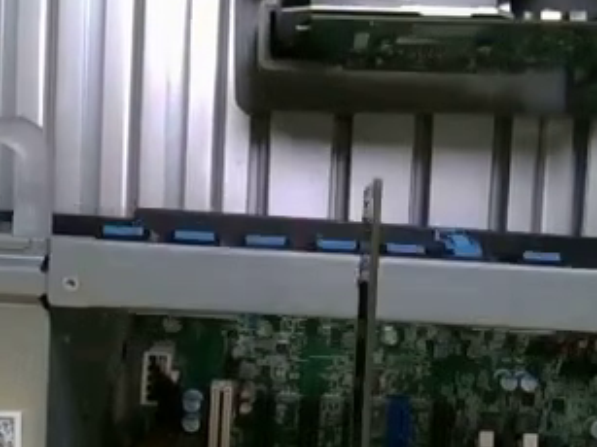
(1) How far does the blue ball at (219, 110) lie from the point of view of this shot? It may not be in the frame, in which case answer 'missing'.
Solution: missing
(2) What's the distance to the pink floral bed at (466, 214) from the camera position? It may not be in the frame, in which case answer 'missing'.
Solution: missing
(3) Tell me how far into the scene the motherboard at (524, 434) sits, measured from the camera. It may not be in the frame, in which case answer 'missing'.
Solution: Approximately 342 millimeters.
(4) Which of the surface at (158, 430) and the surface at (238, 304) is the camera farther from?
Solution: The surface at (158, 430).
